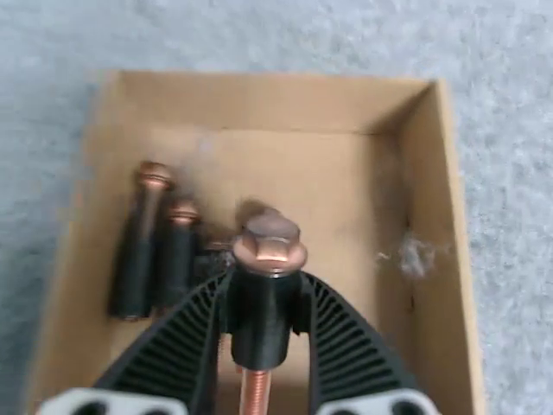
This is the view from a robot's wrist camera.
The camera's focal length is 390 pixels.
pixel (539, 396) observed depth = 18.6 centimeters
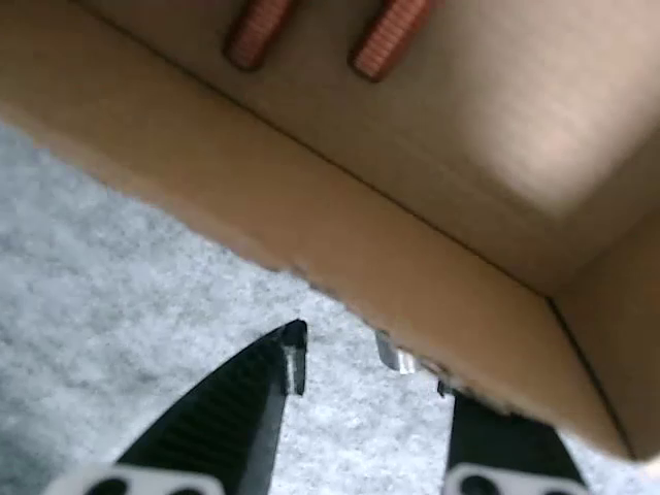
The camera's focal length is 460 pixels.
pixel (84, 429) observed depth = 16.9 centimeters
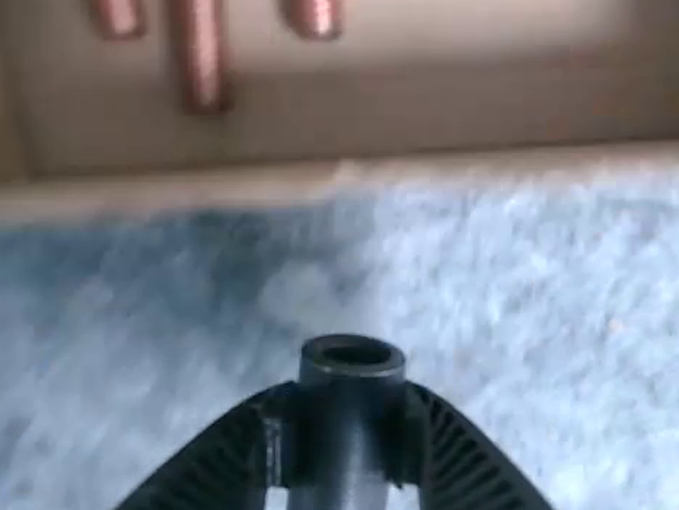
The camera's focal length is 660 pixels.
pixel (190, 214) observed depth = 14.8 centimeters
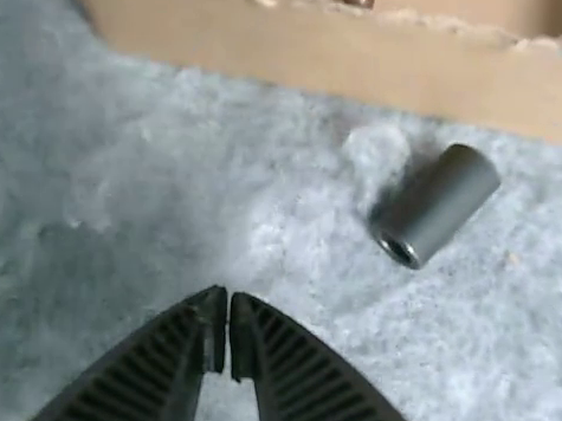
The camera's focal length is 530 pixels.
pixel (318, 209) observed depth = 15.5 centimeters
